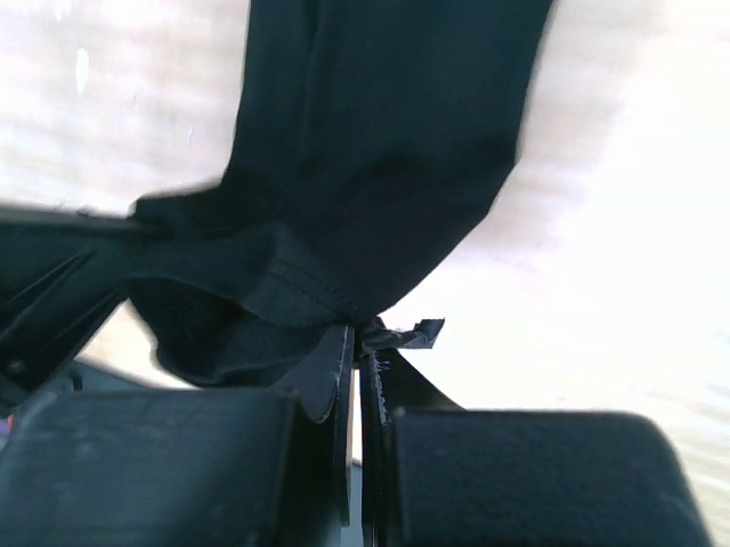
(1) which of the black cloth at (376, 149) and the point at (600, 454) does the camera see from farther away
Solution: The black cloth at (376, 149)
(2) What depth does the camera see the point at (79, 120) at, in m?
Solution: About 0.307 meters
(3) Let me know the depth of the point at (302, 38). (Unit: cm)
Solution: About 24.3 centimeters
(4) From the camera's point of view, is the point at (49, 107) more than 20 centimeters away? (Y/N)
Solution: Y
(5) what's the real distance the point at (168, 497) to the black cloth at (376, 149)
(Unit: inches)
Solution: About 9.2 inches
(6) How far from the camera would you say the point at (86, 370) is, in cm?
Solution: About 36.9 centimeters
